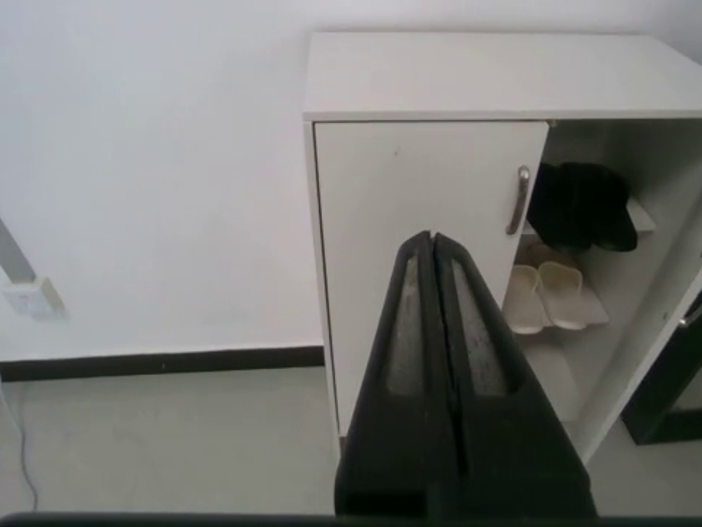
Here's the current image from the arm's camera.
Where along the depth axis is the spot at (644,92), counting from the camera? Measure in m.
0.540
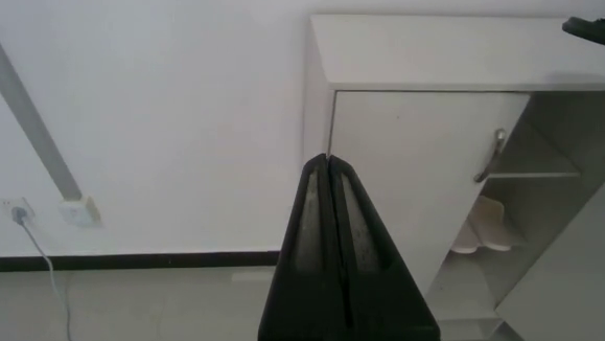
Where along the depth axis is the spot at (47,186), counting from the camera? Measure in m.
0.873
